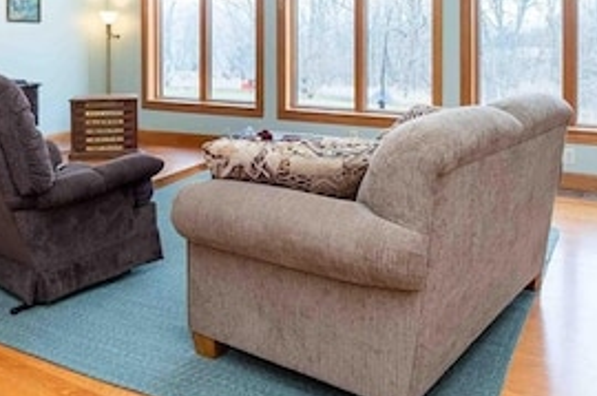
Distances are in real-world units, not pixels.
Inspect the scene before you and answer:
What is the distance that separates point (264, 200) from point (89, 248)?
1.30 meters

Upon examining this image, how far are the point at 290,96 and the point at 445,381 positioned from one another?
4.38m

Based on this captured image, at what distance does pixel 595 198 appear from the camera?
16.7 feet

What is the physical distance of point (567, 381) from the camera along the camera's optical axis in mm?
2439

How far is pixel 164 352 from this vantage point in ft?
8.33

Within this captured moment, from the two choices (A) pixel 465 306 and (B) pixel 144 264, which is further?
(B) pixel 144 264

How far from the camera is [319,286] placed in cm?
208

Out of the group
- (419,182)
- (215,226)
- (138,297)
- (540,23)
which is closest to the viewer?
(419,182)

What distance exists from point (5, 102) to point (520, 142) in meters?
1.99

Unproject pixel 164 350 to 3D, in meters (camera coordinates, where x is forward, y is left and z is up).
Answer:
(2.56, 0.52, -0.57)

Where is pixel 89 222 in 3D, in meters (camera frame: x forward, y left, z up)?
(3.03, 0.98, -0.10)

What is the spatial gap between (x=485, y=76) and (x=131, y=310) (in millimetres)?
3758

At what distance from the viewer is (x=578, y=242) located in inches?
157

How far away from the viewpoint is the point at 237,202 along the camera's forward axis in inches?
84.9

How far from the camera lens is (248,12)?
258 inches

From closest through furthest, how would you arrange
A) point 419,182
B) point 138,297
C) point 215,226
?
1. point 419,182
2. point 215,226
3. point 138,297

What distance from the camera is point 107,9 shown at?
7326mm

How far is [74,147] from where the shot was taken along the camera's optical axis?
5.91m

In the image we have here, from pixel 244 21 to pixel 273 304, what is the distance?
4940 millimetres

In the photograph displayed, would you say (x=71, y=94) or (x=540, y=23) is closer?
(x=540, y=23)

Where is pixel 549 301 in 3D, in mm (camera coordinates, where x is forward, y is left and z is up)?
(3127, -1137, -453)

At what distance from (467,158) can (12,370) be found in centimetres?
178

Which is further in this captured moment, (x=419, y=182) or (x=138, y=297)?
(x=138, y=297)
